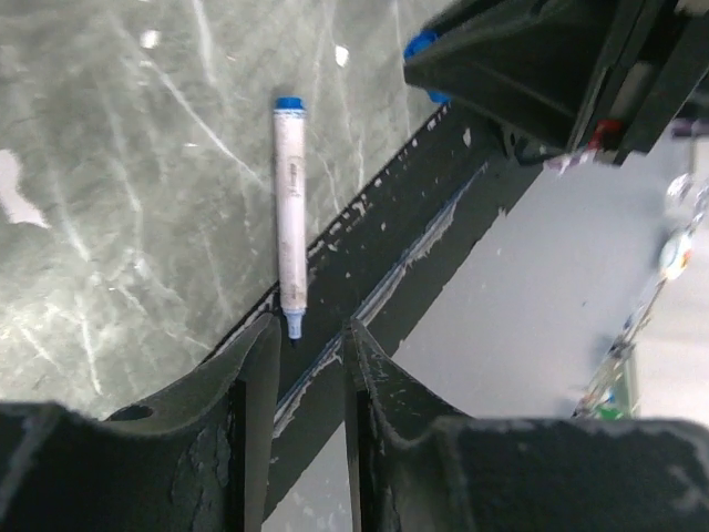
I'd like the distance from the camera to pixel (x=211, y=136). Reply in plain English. Seen from the camera, pixel (x=211, y=136) lies at a depth of 22.5 centimeters.
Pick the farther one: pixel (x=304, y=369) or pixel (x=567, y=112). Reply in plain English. Comparing how far pixel (x=304, y=369) and pixel (x=567, y=112) are from the camera, the farther is pixel (x=304, y=369).
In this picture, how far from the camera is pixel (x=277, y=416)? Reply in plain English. Pixel (x=277, y=416) lies at roughly 29.1 centimeters from the camera.
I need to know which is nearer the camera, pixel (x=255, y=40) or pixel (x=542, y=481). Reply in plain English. Out of pixel (x=255, y=40) and pixel (x=542, y=481), closest to the camera is pixel (x=542, y=481).
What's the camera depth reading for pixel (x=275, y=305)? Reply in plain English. The camera is separated from pixel (x=275, y=305) by 27.4 centimeters.
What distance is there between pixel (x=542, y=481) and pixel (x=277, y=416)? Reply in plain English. The 3D distance between pixel (x=542, y=481) and pixel (x=277, y=416) comes to 27.7 centimeters.
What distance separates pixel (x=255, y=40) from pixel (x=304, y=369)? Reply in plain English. Pixel (x=304, y=369) lies at a distance from pixel (x=255, y=40) of about 18.9 centimeters.
